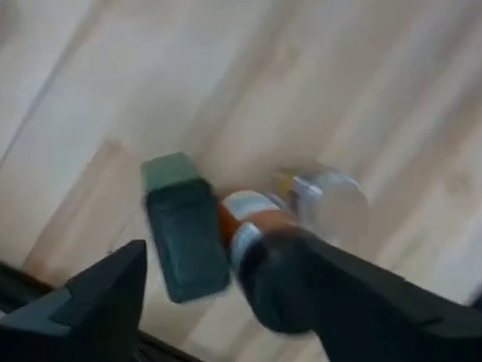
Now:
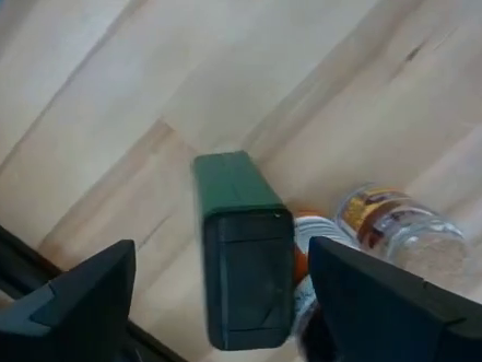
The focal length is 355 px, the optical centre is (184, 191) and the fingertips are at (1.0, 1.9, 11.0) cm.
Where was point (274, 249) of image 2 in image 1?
[202, 212]
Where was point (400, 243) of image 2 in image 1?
[311, 197]
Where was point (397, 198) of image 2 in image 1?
[309, 166]
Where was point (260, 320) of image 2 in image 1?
[204, 271]
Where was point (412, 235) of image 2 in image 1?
[319, 190]
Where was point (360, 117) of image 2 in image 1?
[267, 109]
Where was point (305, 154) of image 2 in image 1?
[232, 146]
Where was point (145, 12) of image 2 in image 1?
[81, 55]
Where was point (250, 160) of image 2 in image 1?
[188, 158]
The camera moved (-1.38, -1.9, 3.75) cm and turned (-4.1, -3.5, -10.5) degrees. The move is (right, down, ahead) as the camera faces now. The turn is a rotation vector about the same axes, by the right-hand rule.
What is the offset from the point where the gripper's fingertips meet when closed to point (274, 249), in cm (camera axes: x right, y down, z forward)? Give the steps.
Match in image 1: (202, 212)
Lens distortion: small
Without the rotation = (202, 212) rotated by (4.1, 3.5, 10.5) degrees = (222, 192)
Parallax in y = 192 - 249 = -57 px
Pixels from centre = 192 - 191 = 1 px
Depth = (focal length * move down - pixels from centre * move ahead) / parallax = (355 * (-1.9) - 1 * 3.75) / (-57) = (-674.5 - 3.75) / (-57) = -678.25 / (-57) = 11.9 cm
Right of the camera = (x - centre x) * depth / focal length = (274 - 184) * 11.9 / 355 = 3.0 cm
Down from the camera = (y - centre y) * depth / focal length = (249 - 191) * 11.9 / 355 = 1.9 cm
Offset = (right, down, depth) - fingertips = (3.0, 1.9, 11.9) - (1.0, 1.9, 11.0) = (2.0, 0.0, 0.9) cm
Between the fingers? maybe
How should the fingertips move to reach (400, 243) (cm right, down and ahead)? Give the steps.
Match in image 1: (311, 197)
Lens distortion: small
Without the rotation = (311, 197) rotated by (4.1, 3.5, 10.5) degrees = (335, 197)
Parallax in x = 335 - 400 = -65 px
Pixels from centre = 335 - 184 = 151 px
Depth = (focal length * move right - pixels from centre * move ahead) / parallax = (355 * (-1.38) - 151 * 3.75) / (-65) = (-489.9 - 566.25) / (-65) = -1056.15 / (-65) = 16.2 cm
Right of the camera = (x - centre x) * depth / focal length = (400 - 184) * 16.2 / 355 = 9.9 cm
Down from the camera = (y - centre y) * depth / focal length = (243 - 191) * 16.2 / 355 = 2.4 cm
Offset = (right, down, depth) - fingertips = (9.9, 2.4, 16.2) - (1.0, 1.9, 11.0) = (8.9, 0.5, 5.2) cm
Between the fingers? no
